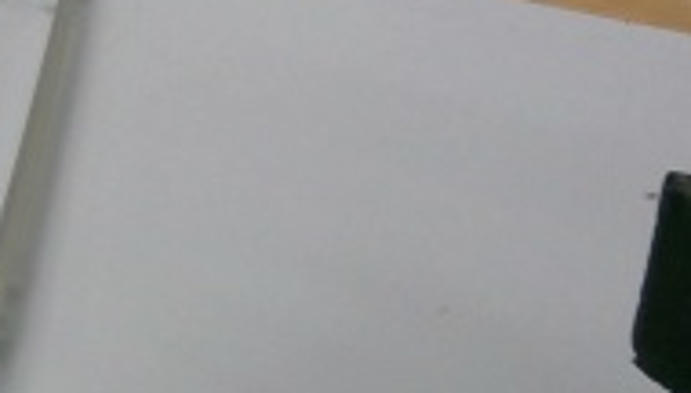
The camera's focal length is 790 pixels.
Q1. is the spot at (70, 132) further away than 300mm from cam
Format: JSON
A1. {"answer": true}

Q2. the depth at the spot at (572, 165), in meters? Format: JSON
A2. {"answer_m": 0.352}

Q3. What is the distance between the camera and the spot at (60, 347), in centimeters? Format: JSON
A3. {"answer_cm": 27.4}

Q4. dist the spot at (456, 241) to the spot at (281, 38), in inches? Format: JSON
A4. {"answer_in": 6.5}

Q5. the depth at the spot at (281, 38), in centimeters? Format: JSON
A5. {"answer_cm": 42.5}

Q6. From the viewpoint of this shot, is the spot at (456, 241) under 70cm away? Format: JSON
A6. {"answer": true}

